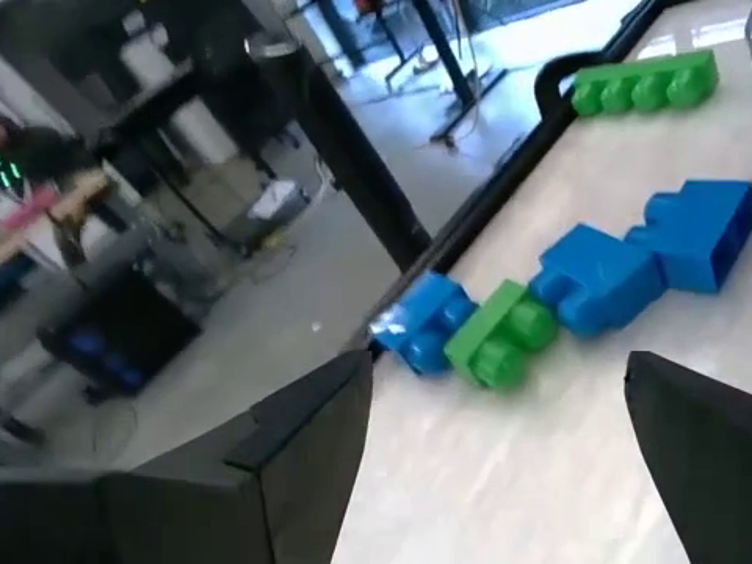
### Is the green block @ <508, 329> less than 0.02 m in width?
no

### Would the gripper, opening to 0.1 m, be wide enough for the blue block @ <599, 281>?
yes

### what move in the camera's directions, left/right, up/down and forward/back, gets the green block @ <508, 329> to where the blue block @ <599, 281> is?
0.050 m to the right, 0.029 m up, 0.019 m back

